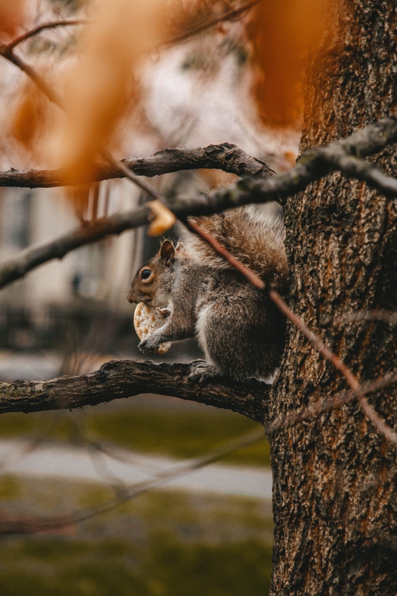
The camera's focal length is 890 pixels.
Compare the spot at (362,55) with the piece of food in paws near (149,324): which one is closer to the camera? The spot at (362,55)
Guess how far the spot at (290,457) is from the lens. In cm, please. Approx. 66.1 cm
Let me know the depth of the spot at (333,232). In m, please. Approx. 0.645 m
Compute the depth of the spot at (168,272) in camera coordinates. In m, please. Approx. 0.982 m
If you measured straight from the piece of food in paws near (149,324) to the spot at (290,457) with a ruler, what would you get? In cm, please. Approx. 34.4 cm
